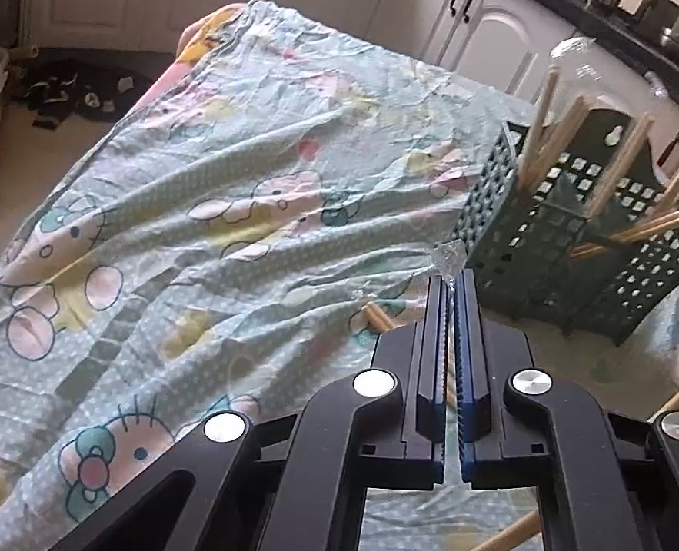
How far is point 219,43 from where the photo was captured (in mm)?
522

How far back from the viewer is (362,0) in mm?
1462

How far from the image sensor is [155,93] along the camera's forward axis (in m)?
0.415

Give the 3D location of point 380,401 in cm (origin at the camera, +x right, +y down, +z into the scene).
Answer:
(0.6, 2.2, 8.1)

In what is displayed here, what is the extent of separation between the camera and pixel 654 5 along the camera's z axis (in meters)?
0.960

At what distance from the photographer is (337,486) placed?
0.209 ft

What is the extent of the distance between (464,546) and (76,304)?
0.248 meters

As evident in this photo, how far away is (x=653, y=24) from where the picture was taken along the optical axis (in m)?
0.993

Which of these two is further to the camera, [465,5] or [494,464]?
[465,5]

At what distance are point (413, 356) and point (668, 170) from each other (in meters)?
0.894

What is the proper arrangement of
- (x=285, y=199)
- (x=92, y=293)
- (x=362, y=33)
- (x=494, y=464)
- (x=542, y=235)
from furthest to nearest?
(x=362, y=33) > (x=285, y=199) > (x=542, y=235) > (x=92, y=293) > (x=494, y=464)

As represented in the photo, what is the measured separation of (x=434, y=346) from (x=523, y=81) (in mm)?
1125

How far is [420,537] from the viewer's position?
0.711 ft

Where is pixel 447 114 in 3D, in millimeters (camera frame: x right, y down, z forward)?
(133, -201, 558)

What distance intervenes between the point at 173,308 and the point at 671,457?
0.262 m

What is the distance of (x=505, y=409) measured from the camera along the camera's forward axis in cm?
7.9

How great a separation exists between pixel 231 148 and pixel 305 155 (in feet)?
0.244

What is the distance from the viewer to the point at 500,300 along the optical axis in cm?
34.0

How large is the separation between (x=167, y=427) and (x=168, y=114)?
283mm

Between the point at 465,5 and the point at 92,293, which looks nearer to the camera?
the point at 92,293

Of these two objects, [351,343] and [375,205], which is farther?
[375,205]

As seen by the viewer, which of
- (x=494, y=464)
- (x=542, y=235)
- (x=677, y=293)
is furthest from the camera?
(x=677, y=293)

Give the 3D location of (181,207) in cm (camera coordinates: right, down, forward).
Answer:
(-11.5, -4.4, 32.9)
